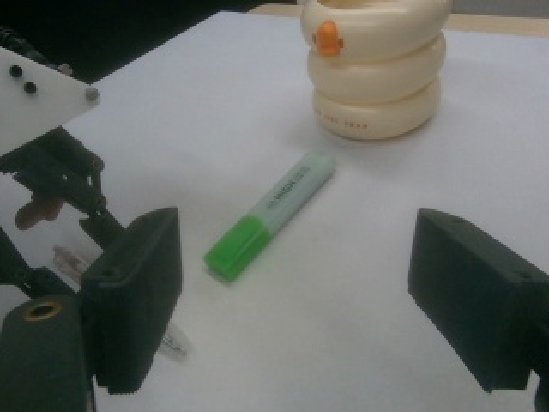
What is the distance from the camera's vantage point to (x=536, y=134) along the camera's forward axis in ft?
0.882

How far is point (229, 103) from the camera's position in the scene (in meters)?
0.387

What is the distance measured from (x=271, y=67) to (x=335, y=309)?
12.31 inches

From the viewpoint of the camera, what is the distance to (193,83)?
0.440m

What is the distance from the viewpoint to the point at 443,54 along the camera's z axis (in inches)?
10.40

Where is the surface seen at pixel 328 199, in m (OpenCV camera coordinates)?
(0.037, -0.004, 0.261)

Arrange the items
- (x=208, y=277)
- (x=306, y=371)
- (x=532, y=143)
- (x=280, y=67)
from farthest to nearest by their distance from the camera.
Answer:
(x=280, y=67)
(x=532, y=143)
(x=208, y=277)
(x=306, y=371)

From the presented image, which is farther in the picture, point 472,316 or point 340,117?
point 340,117

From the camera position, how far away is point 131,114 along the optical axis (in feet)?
1.355

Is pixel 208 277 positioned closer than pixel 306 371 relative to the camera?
No

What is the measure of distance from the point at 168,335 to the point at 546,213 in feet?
0.748

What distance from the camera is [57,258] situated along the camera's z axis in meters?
0.271

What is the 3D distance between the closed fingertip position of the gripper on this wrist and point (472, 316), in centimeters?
5.2

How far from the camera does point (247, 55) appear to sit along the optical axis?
46.6cm

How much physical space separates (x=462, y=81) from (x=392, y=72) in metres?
0.120

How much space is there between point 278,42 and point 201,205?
292 mm

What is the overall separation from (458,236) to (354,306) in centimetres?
12.6

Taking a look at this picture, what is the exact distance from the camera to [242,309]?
0.695 ft

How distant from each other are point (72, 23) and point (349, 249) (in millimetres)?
565

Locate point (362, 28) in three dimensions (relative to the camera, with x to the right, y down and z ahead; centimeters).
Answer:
(5.5, -11.1, 23.4)

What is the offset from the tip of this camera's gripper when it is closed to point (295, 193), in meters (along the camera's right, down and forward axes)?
(0.009, -0.015, 0.140)

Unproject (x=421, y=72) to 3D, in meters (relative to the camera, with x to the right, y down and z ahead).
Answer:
(0.100, -0.091, 0.258)

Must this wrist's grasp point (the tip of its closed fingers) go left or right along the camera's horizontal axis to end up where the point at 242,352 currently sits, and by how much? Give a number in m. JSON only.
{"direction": "left", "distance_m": 0.022}

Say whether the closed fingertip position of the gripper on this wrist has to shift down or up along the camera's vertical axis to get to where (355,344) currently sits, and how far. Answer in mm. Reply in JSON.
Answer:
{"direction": "down", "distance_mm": 62}

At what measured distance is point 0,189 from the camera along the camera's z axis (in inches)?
13.90

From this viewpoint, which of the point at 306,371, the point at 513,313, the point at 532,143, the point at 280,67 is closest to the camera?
the point at 513,313

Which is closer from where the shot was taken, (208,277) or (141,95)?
(208,277)
